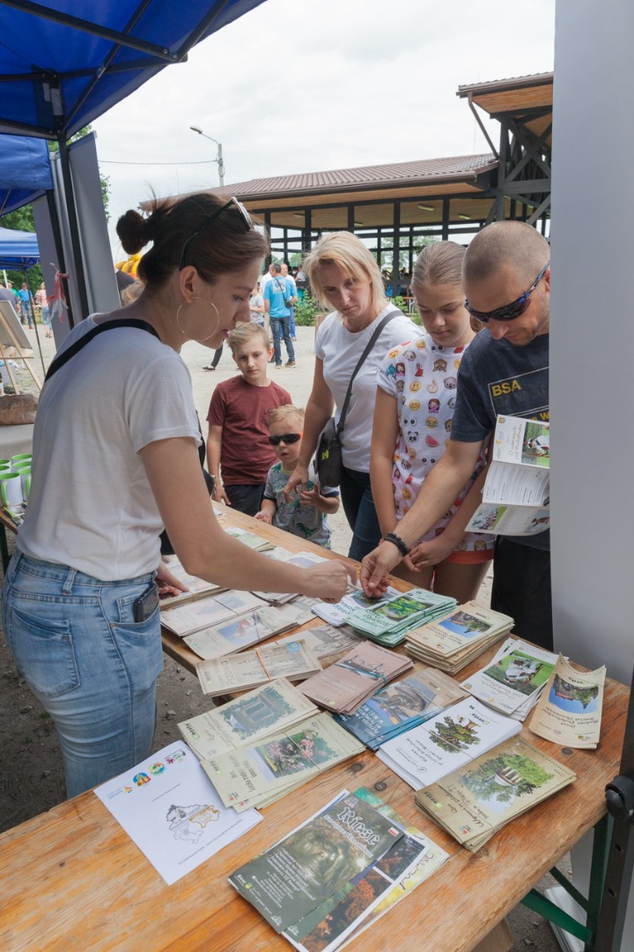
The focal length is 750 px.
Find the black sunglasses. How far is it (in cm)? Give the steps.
Position in the image: (507, 308)
Endpoints: (476, 320), (549, 264)
Size in pixels = sqrt((549 - 476)^2 + (320 - 264)^2) = 92 px
Physical size ≈ 18.5 cm
Depth = focal length * physical size / size in pixels = 750 * 18.5 / 92 = 150.8 cm
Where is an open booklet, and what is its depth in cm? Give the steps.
Position in the image: (516, 479)
Endpoints: (506, 534), (527, 420)
Size in pixels = sqrt((527 - 506)^2 + (534 - 420)^2) = 116 px
Physical size ≈ 23.5 cm
Depth = focal length * physical size / size in pixels = 750 * 23.5 / 116 = 151.9 cm
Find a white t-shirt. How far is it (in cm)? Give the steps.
Position in the image: (104, 452)
Endpoints: (79, 570), (132, 329)
Size in pixels = sqrt((132 - 79)^2 + (570 - 329)^2) = 247 px
Physical size ≈ 39.5 cm
Depth = focal length * physical size / size in pixels = 750 * 39.5 / 247 = 119.9 cm
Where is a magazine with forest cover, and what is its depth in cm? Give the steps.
Position in the image: (314, 860)
Endpoints: (252, 903), (385, 817)
Size in pixels = sqrt((385 - 252)^2 + (903 - 817)^2) = 158 px
Physical size ≈ 22.5 cm
Depth = focal length * physical size / size in pixels = 750 * 22.5 / 158 = 106.8 cm
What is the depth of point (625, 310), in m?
1.217
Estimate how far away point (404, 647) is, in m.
1.568
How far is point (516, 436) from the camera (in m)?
1.519
